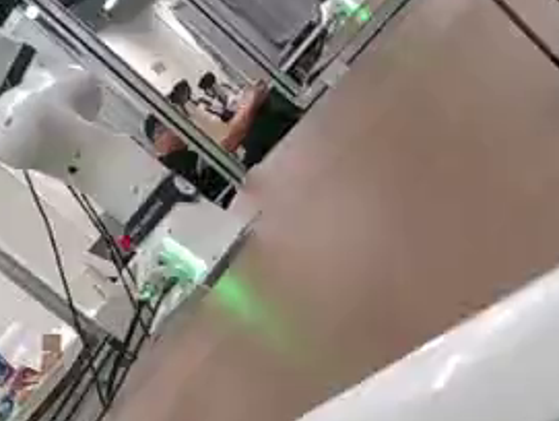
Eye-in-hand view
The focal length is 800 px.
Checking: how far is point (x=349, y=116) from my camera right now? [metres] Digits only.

1.229

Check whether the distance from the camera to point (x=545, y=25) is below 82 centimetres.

Yes

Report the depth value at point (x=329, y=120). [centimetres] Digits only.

137.9

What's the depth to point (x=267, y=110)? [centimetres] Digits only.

437.2

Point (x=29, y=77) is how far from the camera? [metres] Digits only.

1.179

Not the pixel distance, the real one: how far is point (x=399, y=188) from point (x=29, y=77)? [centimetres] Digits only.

70.8

